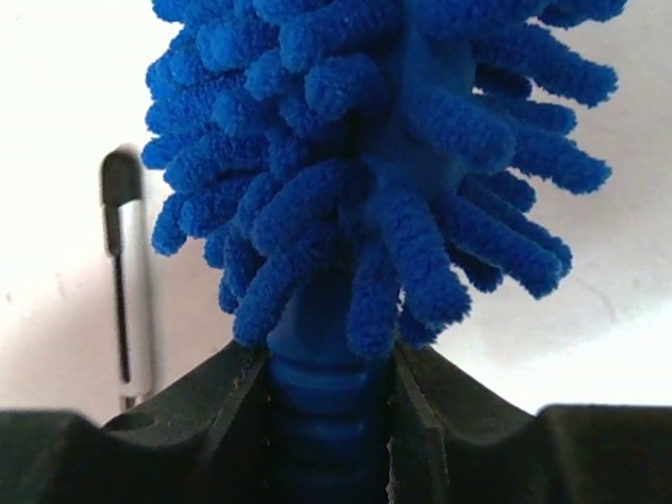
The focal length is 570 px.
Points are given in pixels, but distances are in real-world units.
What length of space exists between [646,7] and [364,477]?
21.9 cm

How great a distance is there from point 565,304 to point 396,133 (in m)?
0.182

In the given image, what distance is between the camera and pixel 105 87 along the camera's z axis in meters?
0.355

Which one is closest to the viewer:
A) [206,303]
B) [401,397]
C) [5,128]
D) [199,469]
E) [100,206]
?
[199,469]

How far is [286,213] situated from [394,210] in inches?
0.68

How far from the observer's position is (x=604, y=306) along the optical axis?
238mm

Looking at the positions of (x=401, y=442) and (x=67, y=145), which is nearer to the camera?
(x=401, y=442)

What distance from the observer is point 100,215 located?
1.185 feet

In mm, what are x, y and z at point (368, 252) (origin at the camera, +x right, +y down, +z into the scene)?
(5, 0, 95)

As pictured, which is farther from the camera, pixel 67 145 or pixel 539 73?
pixel 67 145

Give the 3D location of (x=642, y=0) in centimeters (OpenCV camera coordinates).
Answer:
(12.3, -10.1, 22.6)

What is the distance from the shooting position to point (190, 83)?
104mm

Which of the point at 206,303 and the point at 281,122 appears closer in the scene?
the point at 281,122

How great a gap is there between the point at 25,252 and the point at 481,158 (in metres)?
0.394

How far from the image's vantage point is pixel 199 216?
10.7 cm

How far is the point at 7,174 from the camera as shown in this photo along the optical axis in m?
0.399

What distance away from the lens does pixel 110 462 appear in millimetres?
42

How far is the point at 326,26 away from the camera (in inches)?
3.33

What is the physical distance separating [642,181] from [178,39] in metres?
0.197

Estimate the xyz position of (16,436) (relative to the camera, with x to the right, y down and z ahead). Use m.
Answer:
(-0.019, 0.011, 0.033)

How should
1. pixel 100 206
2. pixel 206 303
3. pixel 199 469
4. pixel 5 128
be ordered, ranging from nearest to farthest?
pixel 199 469
pixel 206 303
pixel 100 206
pixel 5 128

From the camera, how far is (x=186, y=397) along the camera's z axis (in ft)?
0.286
